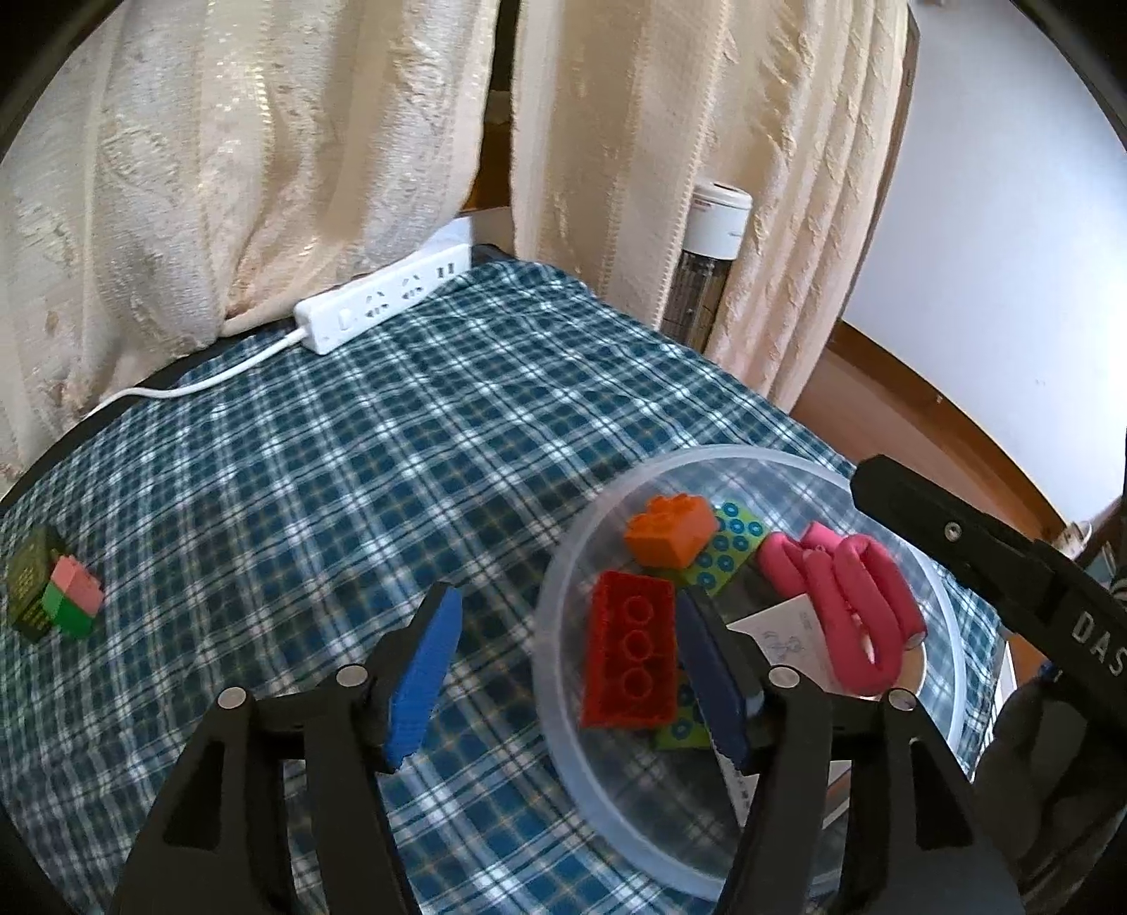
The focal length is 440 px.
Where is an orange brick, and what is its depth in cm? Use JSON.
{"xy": [670, 532], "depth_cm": 18.6}
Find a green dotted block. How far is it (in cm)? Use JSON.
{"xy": [730, 553], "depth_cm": 20.2}
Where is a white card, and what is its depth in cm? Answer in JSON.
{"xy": [789, 630], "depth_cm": 15.4}
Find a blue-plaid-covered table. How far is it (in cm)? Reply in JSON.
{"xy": [318, 479], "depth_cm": 22.9}
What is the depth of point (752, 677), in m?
0.075
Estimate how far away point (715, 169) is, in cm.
60.8
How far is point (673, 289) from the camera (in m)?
0.544
